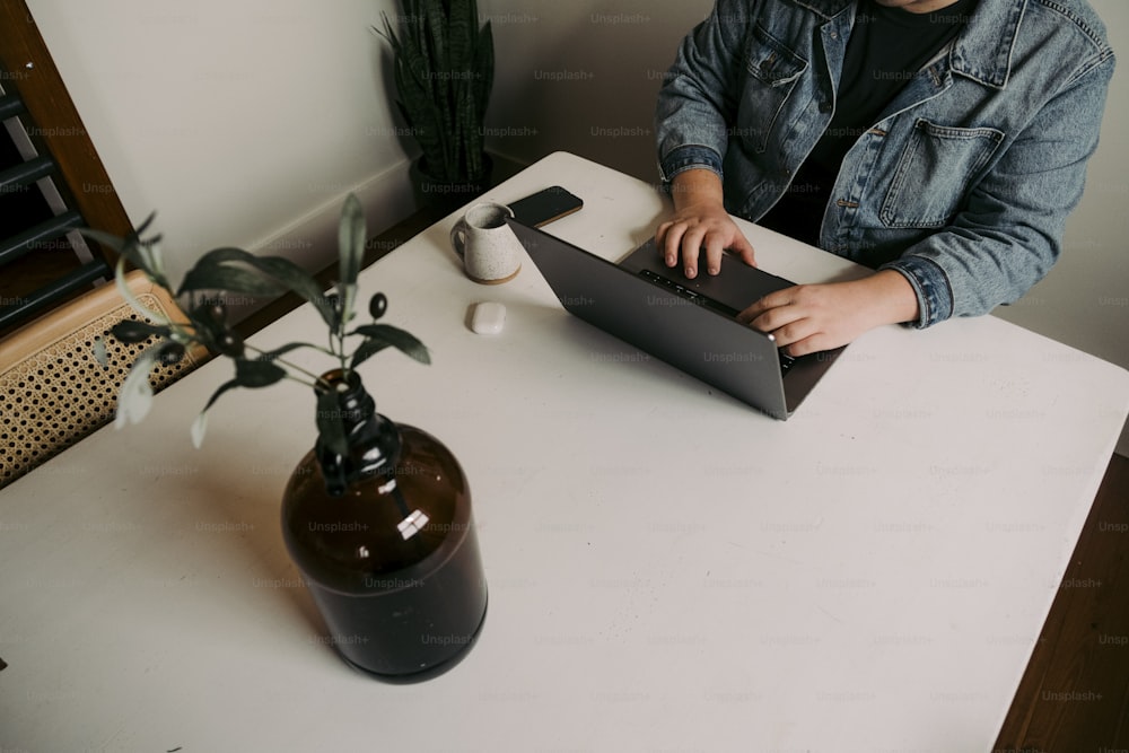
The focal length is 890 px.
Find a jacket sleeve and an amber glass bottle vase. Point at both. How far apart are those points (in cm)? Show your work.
Jacket sleeve: at (1013, 209), depth ≈ 99.3 cm
Amber glass bottle vase: at (386, 543), depth ≈ 61.5 cm
Gap across the image ≈ 69.3 cm
Depth gap = 99.3 - 61.5 = 37.8 cm
Total distance = sqrt(gap across the image^2 + depth gap^2) = sqrt(69.3^2 + 37.8^2) = 78.9 cm
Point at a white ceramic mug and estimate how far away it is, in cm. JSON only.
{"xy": [487, 244], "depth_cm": 98.1}
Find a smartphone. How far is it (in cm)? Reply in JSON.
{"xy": [545, 207], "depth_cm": 109.9}
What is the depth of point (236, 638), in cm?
72.6
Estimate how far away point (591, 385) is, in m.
0.906
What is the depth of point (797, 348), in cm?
90.8
